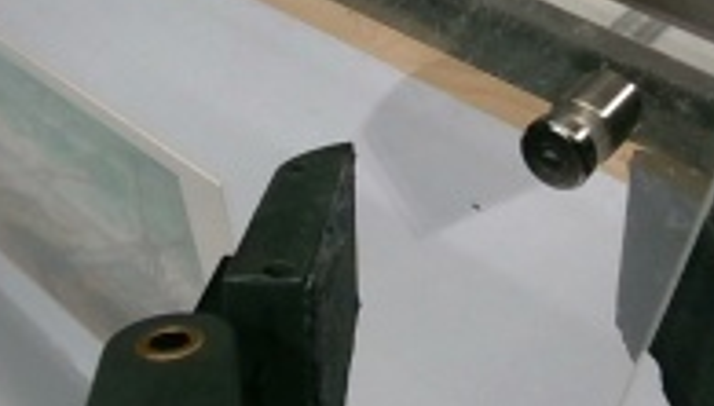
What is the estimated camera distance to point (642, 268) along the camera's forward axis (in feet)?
0.277

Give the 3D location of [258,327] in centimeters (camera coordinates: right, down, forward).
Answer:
(-0.9, 1.1, 7.4)

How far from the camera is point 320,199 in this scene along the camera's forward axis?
0.286 ft

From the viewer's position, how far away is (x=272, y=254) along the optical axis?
78mm

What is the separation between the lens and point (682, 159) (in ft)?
0.238

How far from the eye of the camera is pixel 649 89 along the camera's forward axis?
0.230ft

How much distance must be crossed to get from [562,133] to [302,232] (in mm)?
28

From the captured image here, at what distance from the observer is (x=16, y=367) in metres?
0.328

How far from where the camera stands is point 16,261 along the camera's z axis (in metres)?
0.348

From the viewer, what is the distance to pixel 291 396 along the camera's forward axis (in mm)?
75

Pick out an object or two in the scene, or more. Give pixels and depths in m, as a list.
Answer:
- metal standoff (576, 129): 0.073 m

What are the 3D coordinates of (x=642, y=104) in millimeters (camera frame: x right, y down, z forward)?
(27, -9, 71)
